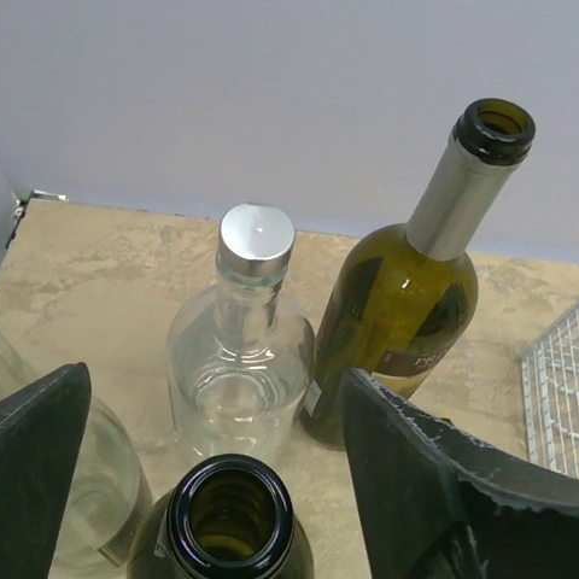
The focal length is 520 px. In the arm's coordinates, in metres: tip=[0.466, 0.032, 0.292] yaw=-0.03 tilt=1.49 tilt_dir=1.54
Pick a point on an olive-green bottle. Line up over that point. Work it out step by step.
Olive-green bottle: at (414, 278)
Spot straight below the gripper: (211, 559)
Gap right in the picture ≈ 0.095 m
Gap up in the picture ≈ 0.089 m
Picture right, in the arm's axes = (cos(yaw), sin(yaw)) = (cos(-0.03), sin(-0.03)) = (1.000, -0.030)
Picture up, in the arm's axes = (-sin(yaw), cos(yaw)) = (0.030, 1.000)
Move = gap right × picture right + gap up × picture up = 0.095 × (1.000, -0.030) + 0.089 × (0.030, 1.000) = (0.098, 0.086) m
New position = tip + move = (0.466, 0.032) + (0.098, 0.086) = (0.564, 0.118) m
Length of the move = √(0.098² + 0.086²) = 0.130 m
Already lined up (within 0.02 m)? 0.130 ≥ 0.02, so no
